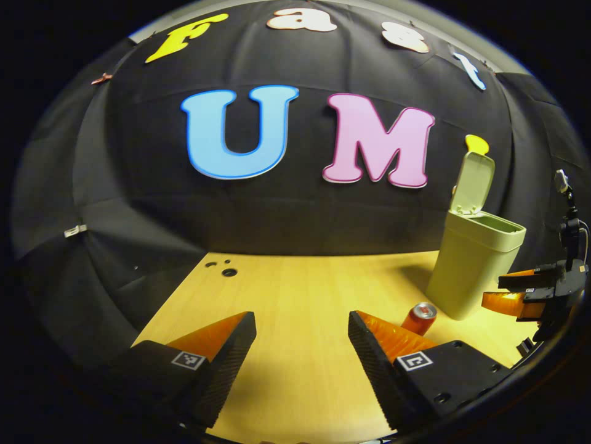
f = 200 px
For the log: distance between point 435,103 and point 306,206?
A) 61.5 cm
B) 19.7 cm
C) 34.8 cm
A)
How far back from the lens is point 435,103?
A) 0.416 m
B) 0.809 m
A)
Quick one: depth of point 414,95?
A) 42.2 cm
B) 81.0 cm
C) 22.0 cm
A)
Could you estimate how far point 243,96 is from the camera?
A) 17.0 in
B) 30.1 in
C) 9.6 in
A)
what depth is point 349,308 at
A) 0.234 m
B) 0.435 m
B)
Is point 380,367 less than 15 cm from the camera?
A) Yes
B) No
A)
